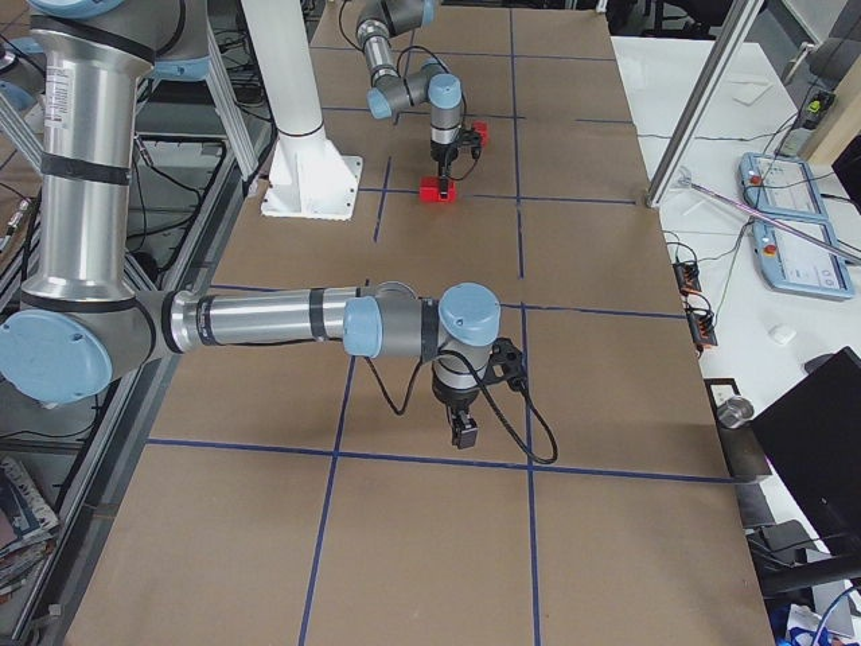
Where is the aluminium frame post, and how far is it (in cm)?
(739, 22), 101.9 cm
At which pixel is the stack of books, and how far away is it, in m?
(28, 529), 1.523 m
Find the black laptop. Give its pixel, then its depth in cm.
(813, 436), 85.6 cm
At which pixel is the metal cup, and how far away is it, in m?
(735, 411), 1.093 m
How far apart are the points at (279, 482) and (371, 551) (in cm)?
23.0
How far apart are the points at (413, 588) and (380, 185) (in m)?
1.082
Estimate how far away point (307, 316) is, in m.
0.725
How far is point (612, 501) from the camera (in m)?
0.971
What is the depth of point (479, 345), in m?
0.610
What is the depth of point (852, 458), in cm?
78.3
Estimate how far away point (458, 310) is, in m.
0.591
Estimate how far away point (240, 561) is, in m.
0.910
